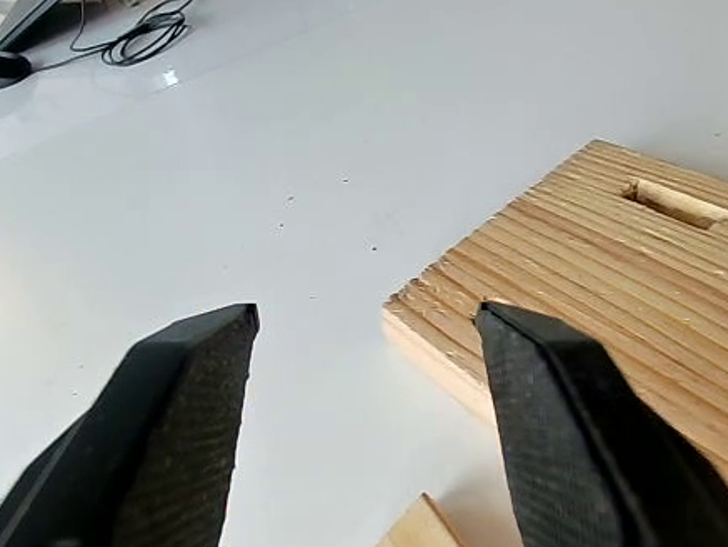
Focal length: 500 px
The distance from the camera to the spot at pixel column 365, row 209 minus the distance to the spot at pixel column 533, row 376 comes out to 9 inches.
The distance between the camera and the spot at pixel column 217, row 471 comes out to 3 inches.
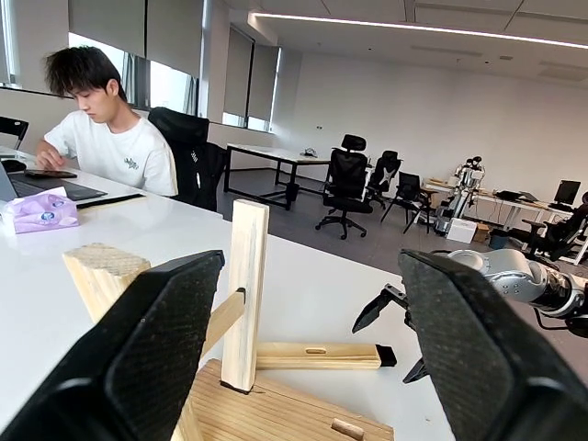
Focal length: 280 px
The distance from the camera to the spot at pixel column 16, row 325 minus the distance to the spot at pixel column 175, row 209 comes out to -21 inches.
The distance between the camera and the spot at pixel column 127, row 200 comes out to 35 inches.
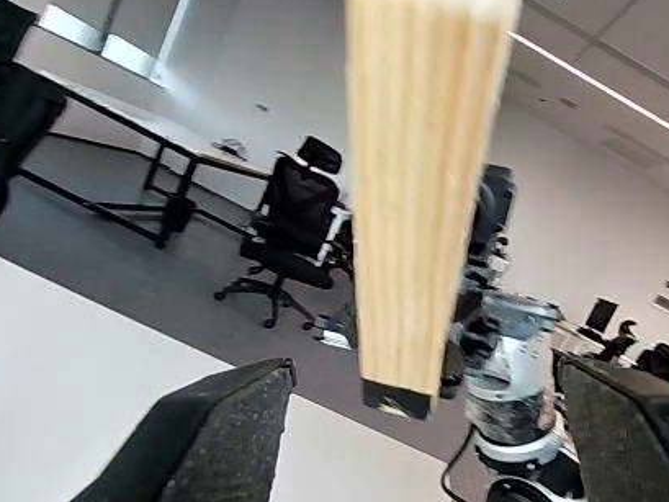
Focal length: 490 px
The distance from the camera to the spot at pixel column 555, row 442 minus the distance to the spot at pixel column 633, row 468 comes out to 12 inches.
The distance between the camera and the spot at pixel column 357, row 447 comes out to 24 inches.
